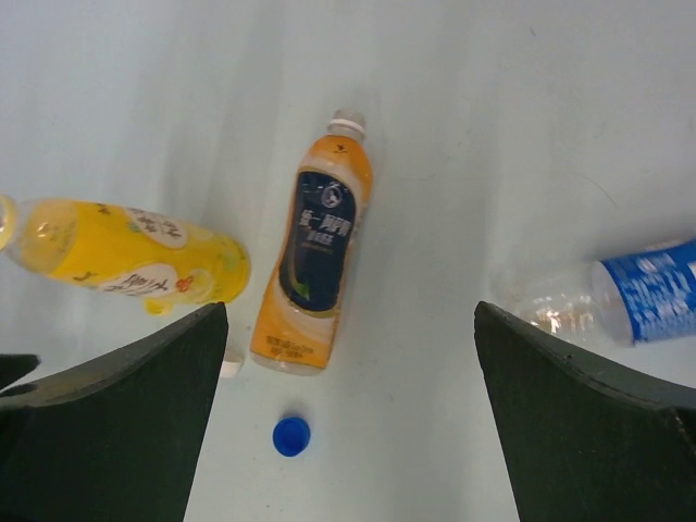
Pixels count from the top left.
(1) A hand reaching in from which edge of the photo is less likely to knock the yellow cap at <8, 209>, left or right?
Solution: right
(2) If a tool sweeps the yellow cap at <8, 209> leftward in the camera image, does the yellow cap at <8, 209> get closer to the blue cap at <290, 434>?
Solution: no
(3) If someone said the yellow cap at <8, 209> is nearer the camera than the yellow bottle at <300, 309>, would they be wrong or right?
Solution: right
